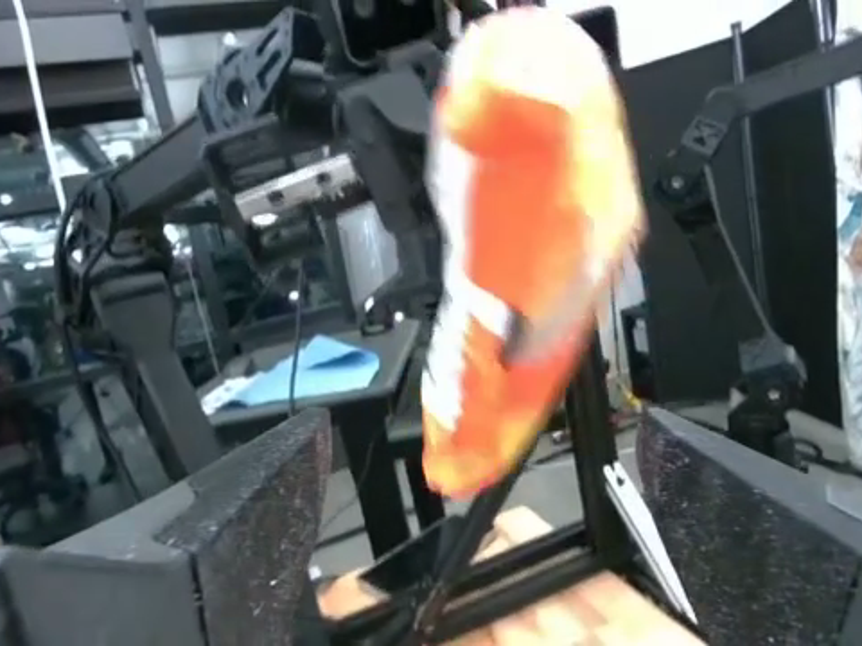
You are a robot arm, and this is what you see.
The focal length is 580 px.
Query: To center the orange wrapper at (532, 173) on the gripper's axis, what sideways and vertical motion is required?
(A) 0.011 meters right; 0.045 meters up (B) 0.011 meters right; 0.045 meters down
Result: (A)
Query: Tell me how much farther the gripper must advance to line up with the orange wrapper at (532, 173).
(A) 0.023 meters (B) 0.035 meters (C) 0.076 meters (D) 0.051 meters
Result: (A)
